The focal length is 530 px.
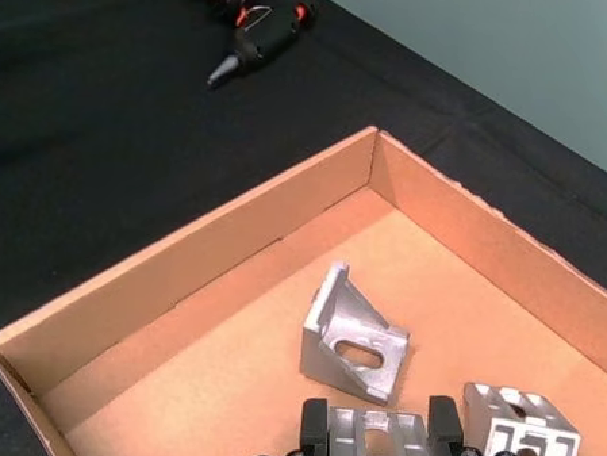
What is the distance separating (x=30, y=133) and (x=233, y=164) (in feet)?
0.395

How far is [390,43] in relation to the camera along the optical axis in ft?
1.361

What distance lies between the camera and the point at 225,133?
33.5 cm

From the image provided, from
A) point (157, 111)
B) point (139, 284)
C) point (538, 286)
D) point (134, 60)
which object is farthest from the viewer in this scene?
point (134, 60)

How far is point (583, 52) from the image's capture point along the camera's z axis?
1.895 feet

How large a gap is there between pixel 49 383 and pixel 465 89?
317mm

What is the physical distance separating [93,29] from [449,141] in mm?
270

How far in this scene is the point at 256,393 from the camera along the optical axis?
22.4cm

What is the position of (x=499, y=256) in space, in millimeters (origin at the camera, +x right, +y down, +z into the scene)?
(97, 14, 257)

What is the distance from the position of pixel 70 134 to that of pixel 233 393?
0.633 ft

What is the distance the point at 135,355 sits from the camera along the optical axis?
233 millimetres

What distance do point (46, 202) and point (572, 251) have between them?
0.287m

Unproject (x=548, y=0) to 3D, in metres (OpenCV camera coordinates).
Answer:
(0.276, -0.257, 0.583)

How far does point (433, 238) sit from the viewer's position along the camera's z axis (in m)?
0.286

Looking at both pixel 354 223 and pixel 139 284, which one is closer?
pixel 139 284

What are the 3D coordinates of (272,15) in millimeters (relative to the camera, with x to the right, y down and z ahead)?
(-22, -152, 384)

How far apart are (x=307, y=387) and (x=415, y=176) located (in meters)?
0.121

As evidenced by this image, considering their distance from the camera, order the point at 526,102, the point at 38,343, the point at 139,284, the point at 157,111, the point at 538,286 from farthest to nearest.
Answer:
the point at 526,102, the point at 157,111, the point at 538,286, the point at 139,284, the point at 38,343

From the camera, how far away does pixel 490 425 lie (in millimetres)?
189

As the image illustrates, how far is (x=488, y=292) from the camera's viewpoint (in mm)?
265

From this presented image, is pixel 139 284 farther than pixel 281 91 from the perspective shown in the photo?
No

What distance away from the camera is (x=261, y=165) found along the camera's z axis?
1.046ft

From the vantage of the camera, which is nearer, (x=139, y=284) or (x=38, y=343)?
(x=38, y=343)
